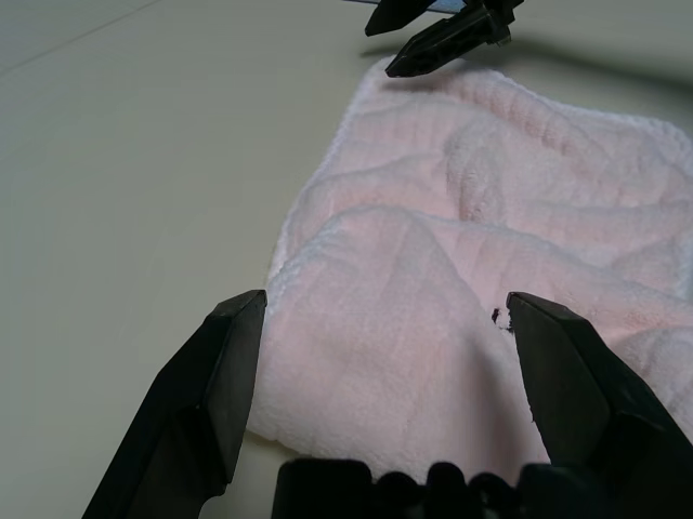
1. Who's closer to the camera, the point at 622,461 or the point at 453,323? Format: JSON
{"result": "point at 622,461"}
2. Pick the nearer of the point at 358,302 and the point at 546,255. Format: JSON
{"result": "point at 358,302"}
3. Estimate, in the real 3D scene, the distance from the point at 453,323 to the point at 358,302. Measure in centimetres. Format: JSON
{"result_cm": 3.7}
4. what is distance of the point at 540,18 to the camera
Measure in centimetres. Format: JSON
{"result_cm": 41.2}
5. Which is nearer to us in this shot, the point at 515,133 or the point at 115,239? Format: JSON
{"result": "point at 115,239"}
6. Please determine how far apart the point at 546,255 and the point at 515,133 are. Measure in centimetres. Format: JSON
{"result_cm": 12.4}
